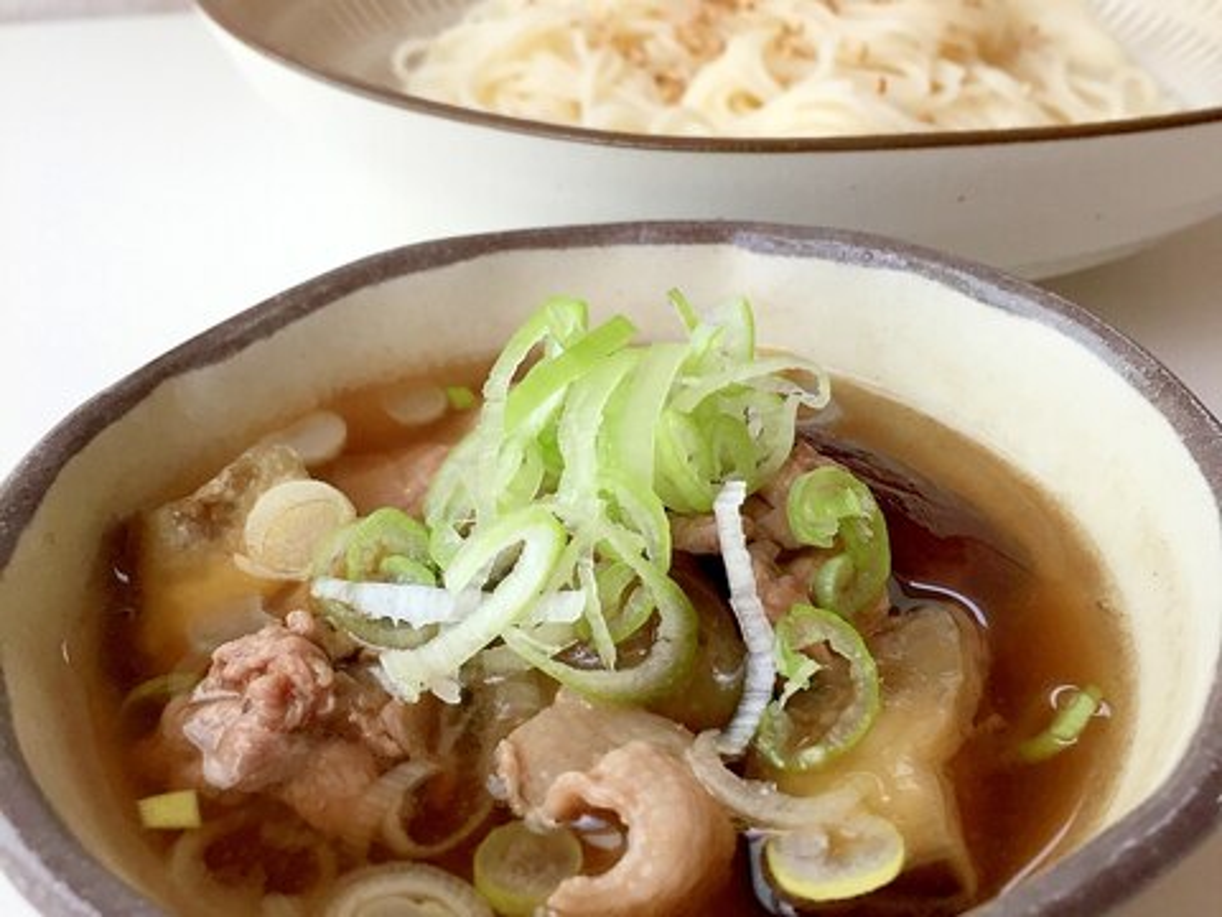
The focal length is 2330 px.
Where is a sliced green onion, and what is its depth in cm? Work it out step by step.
Pixel: (650, 668)
Edge pixels: (556, 678), (696, 617)
Apparent size = sqrt((696 - 556)^2 + (678 - 617)^2) = 153 px
True size: about 1.6 cm
Depth = focal length * true size / apparent size = 2330 * 1.6 / 153 = 24.4 cm
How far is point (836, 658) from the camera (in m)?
0.241
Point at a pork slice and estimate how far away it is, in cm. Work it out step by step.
Pixel: (574, 745)
Edge pixels: (497, 770), (668, 719)
Apparent size = sqrt((668 - 497)^2 + (770 - 719)^2) = 178 px
True size: about 1.8 cm
Depth = focal length * true size / apparent size = 2330 * 1.8 / 178 = 23.6 cm
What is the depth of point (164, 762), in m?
0.237
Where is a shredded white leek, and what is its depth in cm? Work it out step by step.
Pixel: (747, 622)
Edge pixels: (734, 482), (744, 750)
Apparent size = sqrt((744 - 734)^2 + (750 - 482)^2) = 268 px
True size: about 2.7 cm
Depth = focal length * true size / apparent size = 2330 * 2.7 / 268 = 23.5 cm
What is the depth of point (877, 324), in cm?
27.9
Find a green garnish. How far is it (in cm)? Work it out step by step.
Pixel: (584, 497)
Edge pixels: (390, 681), (752, 334)
Apparent size = sqrt((752 - 390)^2 + (681 - 334)^2) = 501 px
True size: about 5.3 cm
Depth = focal length * true size / apparent size = 2330 * 5.3 / 501 = 24.6 cm
